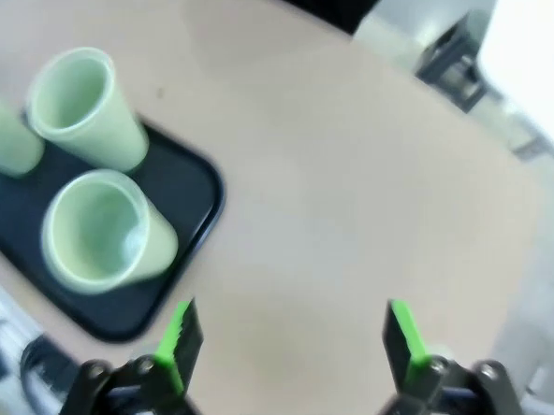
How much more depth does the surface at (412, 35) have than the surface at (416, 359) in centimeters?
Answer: ~155.0 cm
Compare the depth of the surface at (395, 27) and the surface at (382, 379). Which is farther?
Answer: the surface at (395, 27)
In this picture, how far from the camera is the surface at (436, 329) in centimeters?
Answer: ~39.9 cm
